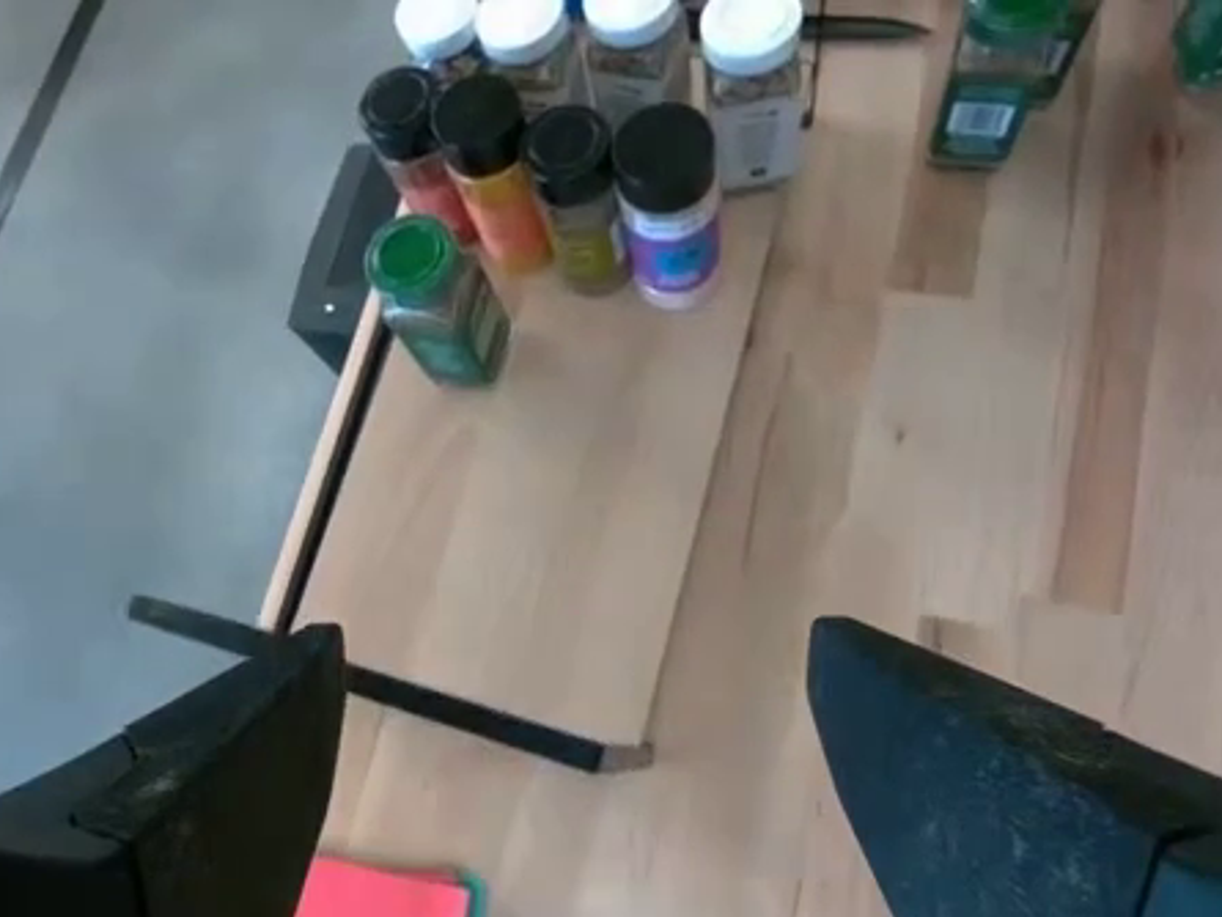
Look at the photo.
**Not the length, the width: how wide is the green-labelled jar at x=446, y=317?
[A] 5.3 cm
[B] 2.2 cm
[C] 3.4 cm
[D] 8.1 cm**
A

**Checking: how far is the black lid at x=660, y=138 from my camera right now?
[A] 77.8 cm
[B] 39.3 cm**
B

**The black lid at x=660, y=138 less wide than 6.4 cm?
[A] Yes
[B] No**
A

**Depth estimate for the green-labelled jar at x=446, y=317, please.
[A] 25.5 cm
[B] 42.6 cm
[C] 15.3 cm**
B

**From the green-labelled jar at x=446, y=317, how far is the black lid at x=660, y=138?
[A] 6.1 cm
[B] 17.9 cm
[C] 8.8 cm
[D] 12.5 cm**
D

